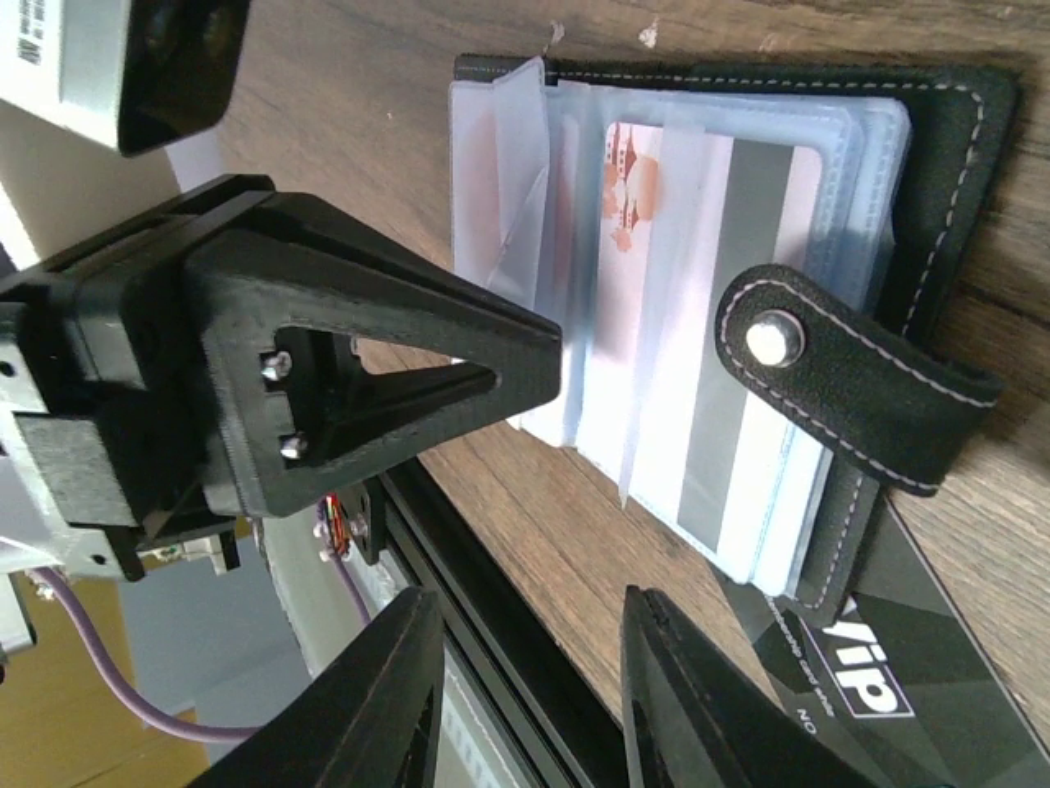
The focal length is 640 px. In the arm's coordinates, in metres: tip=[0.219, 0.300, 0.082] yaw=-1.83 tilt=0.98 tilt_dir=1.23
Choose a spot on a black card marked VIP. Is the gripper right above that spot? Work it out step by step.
Black card marked VIP: pixel (894, 698)
Going straight down, the gripper lands at: (777, 510)
Error right in the image ≈ 0.024 m
Error up in the image ≈ -0.036 m
Image right, in the arm's axes = (cos(yaw), sin(yaw)) = (cos(-1.83), sin(-1.83)) = (-0.256, -0.967)
Image up, in the arm's axes = (-sin(yaw), cos(yaw)) = (0.967, -0.256)
Move = error right · image right + error up · image up = 0.024 · (-0.256, -0.967) + (-0.036) · (0.967, -0.256) = (-0.041, -0.014) m
New position = tip + move = (0.219, 0.300) + (-0.041, -0.014) = (0.178, 0.286) m
Distance to move = √((-0.041)² + (-0.014)²) = 0.043 m
Lined up (within 0.02 m)? 0.043 ≥ 0.02, so no
